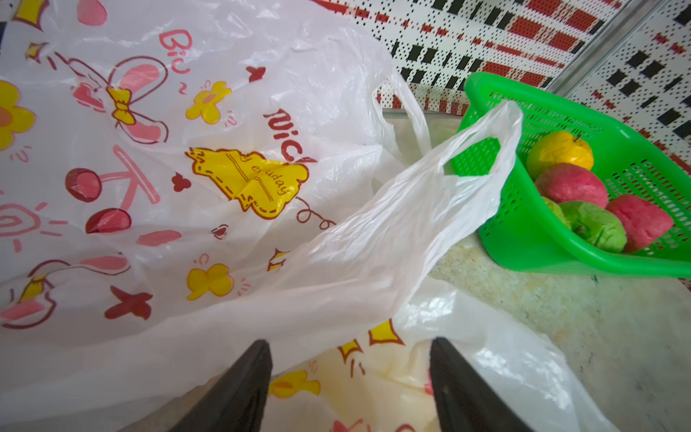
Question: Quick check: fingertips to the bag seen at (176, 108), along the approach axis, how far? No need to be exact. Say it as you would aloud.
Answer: one hundred twenty-five millimetres

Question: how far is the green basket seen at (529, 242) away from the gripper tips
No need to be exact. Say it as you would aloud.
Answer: two hundred twenty-four millimetres

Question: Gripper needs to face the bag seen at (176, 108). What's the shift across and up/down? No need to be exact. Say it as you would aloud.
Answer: left: one hundred twenty-four millimetres; up: seventy-two millimetres

